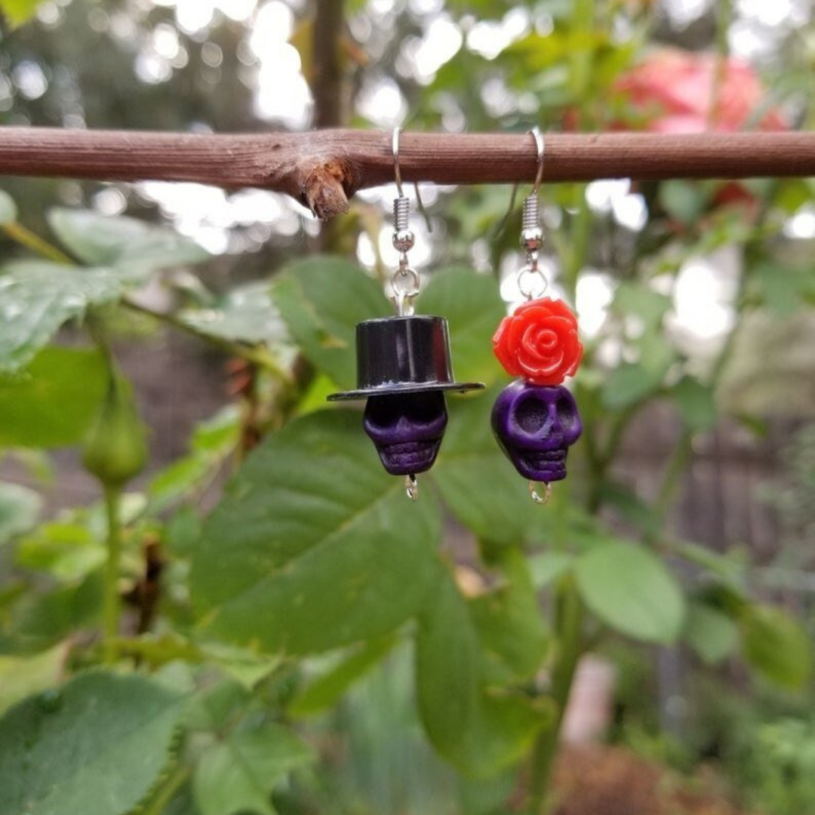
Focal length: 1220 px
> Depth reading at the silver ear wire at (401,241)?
~16.2 centimeters
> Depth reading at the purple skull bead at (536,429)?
~15.4 centimeters
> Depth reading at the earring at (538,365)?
~15.4 centimeters
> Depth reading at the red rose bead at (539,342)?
~15.4 centimeters
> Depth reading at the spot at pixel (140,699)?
~15.6 centimeters
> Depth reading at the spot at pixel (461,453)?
~19.7 centimeters
